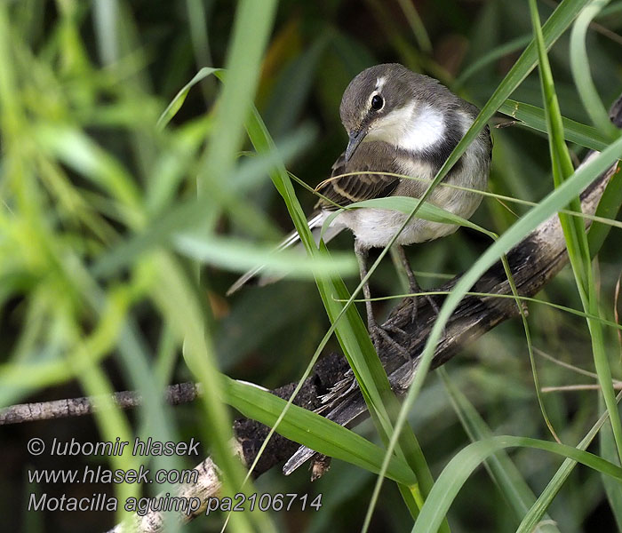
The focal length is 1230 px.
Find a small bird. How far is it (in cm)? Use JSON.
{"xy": [390, 148], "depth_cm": 43.9}
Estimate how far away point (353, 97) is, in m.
0.421
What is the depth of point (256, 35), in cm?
25.9
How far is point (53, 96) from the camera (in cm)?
27.5
